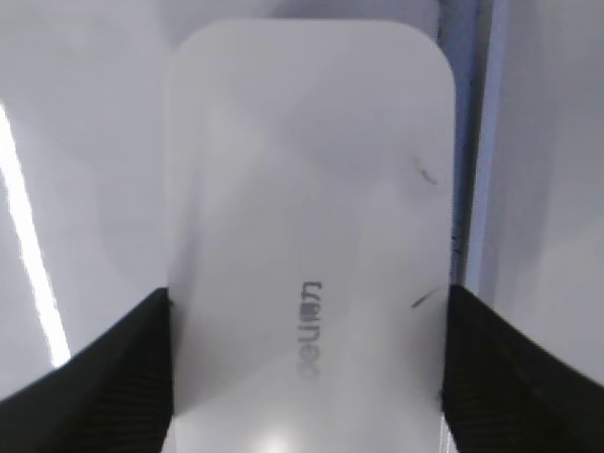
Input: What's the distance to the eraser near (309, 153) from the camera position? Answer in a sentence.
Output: The photo places the eraser near (309, 153) at a depth of 10.0 centimetres.
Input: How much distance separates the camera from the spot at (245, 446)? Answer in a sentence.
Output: The z-distance from the camera to the spot at (245, 446) is 10.9 centimetres.
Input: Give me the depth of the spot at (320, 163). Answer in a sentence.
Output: The z-distance from the camera to the spot at (320, 163) is 10.1 centimetres.
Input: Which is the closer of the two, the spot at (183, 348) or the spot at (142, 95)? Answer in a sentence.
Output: In the comparison between the spot at (183, 348) and the spot at (142, 95), the closer to the camera is the spot at (183, 348).
